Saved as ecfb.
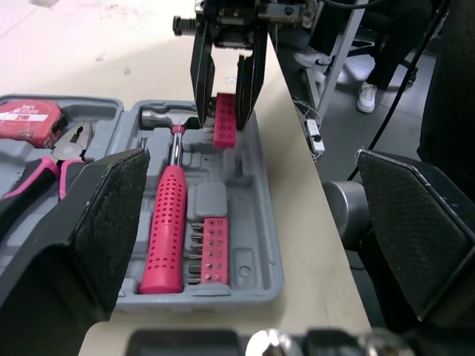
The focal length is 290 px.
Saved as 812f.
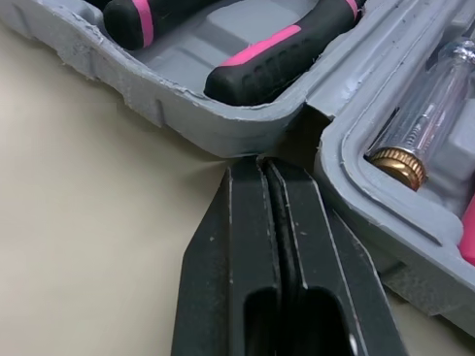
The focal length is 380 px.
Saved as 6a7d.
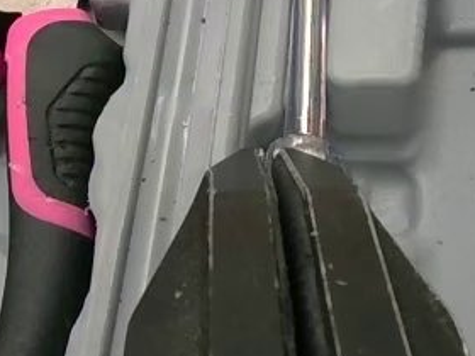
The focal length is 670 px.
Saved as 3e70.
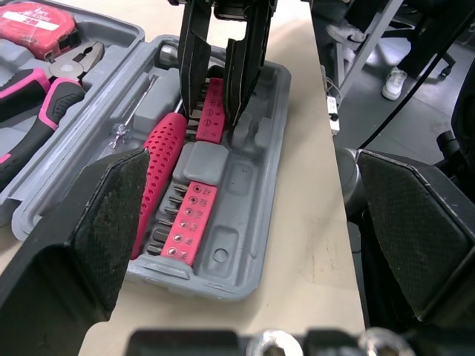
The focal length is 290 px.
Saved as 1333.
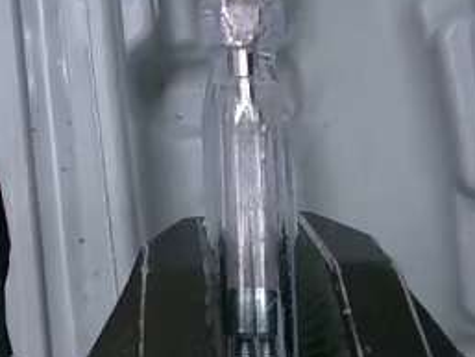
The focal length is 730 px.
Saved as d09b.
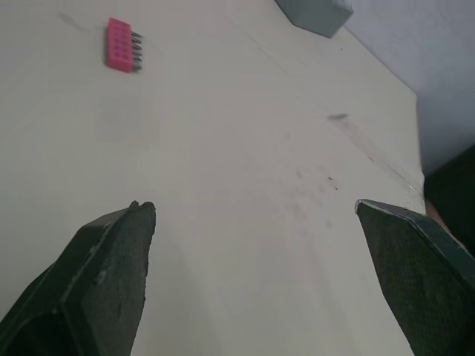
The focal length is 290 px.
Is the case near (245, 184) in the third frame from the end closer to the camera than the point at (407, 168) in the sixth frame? Yep
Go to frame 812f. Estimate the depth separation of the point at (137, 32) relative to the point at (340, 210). 22 millimetres
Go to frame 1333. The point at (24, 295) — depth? 116 millimetres
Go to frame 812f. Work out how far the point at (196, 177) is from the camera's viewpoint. 101 millimetres
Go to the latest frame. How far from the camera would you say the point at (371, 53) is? 660 millimetres
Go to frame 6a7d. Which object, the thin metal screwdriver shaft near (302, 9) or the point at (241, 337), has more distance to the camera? The thin metal screwdriver shaft near (302, 9)
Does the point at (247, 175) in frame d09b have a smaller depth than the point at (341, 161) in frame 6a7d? Nope
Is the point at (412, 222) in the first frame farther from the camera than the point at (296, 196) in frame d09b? Nope
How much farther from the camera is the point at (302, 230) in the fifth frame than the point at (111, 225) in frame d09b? 26 millimetres
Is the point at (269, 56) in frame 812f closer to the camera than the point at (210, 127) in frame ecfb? Yep
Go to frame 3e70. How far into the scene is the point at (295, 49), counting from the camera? 324 millimetres
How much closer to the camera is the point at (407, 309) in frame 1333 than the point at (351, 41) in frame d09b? 525 millimetres
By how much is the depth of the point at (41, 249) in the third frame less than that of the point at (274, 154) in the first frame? 156 millimetres
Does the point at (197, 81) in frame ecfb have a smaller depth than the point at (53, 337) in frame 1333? Nope
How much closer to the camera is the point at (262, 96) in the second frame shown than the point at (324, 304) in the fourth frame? 59 millimetres
